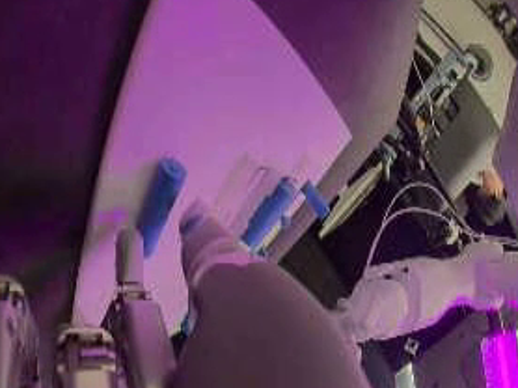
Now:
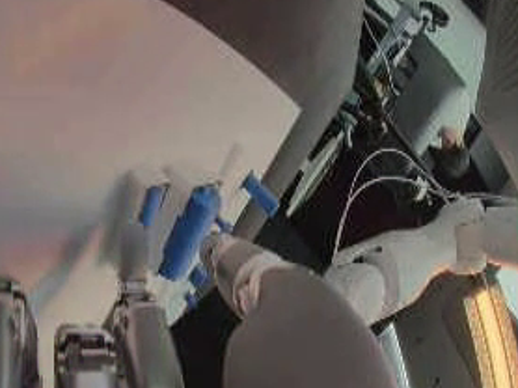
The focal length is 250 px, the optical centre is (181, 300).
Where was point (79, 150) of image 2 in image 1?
[230, 126]
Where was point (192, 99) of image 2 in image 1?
[290, 113]
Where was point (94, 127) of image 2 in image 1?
[242, 114]
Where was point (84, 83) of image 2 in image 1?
[248, 86]
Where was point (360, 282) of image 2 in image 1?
[386, 296]
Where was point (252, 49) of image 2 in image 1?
[329, 85]
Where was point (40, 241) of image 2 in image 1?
[188, 179]
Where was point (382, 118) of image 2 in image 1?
[421, 155]
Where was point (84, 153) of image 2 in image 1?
[232, 129]
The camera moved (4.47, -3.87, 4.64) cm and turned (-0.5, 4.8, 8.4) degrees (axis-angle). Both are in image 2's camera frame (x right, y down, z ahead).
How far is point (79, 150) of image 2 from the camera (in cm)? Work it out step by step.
Same point in image 1: (230, 126)
Lens distortion: too large to triangulate
Depth by eye ~ 8.5 cm
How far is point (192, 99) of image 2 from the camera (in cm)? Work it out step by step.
Same point in image 1: (290, 113)
Lens distortion: too large to triangulate
Depth by eye ~ 11.4 cm
